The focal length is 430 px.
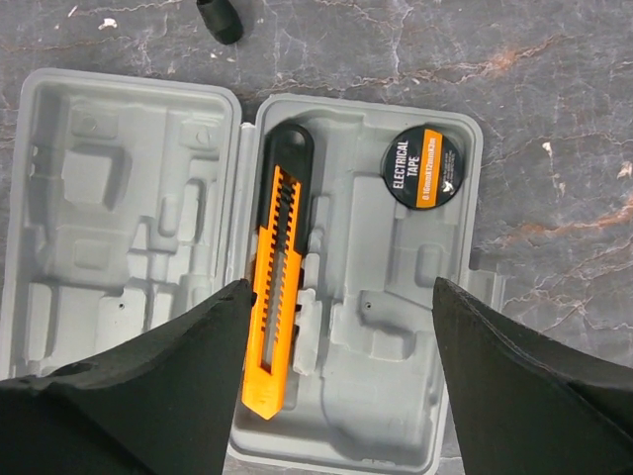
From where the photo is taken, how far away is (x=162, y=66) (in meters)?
0.258

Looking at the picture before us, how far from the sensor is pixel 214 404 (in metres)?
0.108

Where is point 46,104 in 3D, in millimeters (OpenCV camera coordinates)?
(-153, -76, 252)

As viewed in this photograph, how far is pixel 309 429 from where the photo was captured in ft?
0.806

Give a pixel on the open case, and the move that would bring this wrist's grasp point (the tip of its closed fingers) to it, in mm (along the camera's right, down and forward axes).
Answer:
[106,248], offset (-130, -11, 106)

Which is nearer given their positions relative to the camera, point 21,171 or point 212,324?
point 212,324

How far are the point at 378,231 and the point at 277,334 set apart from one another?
0.078 meters

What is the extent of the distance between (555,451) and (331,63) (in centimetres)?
23.1

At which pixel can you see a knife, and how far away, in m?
(274, 287), 0.233 m

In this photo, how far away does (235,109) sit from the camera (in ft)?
0.759

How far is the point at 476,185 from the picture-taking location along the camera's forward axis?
21.9 cm

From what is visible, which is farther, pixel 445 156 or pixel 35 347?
pixel 35 347

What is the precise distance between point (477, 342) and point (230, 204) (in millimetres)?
167

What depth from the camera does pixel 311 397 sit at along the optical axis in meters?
0.253

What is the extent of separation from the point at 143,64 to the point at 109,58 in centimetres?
2.1

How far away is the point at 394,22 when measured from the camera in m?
0.244

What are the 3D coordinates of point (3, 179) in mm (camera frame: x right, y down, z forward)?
(-188, -35, 268)

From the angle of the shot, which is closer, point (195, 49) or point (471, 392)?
point (471, 392)

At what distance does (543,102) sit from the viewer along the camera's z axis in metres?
0.239
